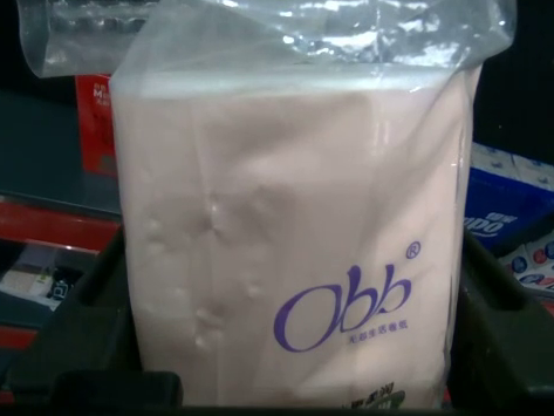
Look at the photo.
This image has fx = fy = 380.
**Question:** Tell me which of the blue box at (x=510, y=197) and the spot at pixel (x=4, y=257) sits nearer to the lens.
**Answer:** The closer one is the blue box at (x=510, y=197).

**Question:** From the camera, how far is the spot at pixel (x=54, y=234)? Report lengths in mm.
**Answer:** I'd say 370 mm.

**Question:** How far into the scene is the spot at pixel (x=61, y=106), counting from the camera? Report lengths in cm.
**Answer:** About 43.4 cm from the camera.

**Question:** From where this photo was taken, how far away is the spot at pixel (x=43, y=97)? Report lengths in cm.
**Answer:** 42.8 cm.

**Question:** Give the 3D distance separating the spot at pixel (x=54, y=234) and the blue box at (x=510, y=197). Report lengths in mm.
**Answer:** Roughly 448 mm.

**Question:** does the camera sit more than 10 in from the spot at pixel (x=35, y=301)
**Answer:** Yes.

